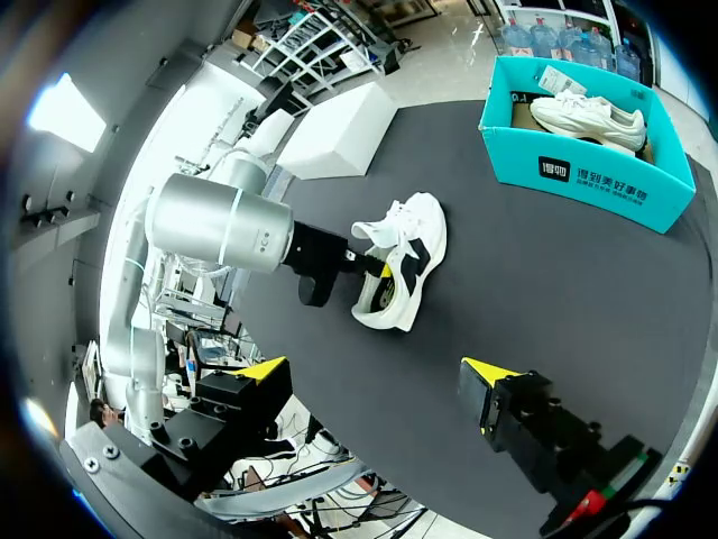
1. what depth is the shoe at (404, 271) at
0.401 m
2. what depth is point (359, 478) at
0.750 m
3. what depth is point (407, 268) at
0.406 m
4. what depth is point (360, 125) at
0.579 m
